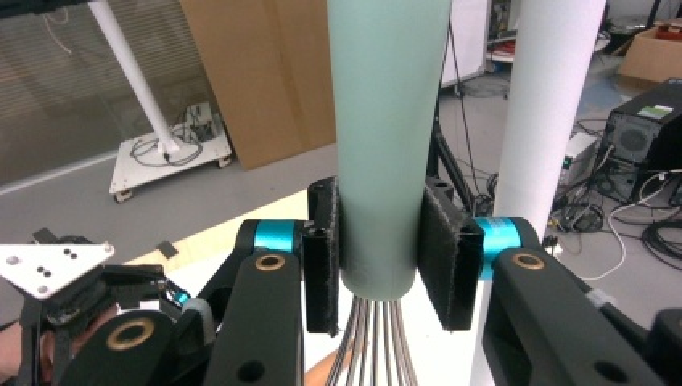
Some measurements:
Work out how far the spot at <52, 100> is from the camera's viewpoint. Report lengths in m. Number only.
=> 2.07
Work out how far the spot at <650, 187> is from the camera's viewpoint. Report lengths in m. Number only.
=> 1.28
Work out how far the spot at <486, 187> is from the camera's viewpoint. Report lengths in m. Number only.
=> 1.58
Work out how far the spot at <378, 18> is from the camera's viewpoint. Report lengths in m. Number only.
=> 0.07
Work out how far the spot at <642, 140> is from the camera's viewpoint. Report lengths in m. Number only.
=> 1.20
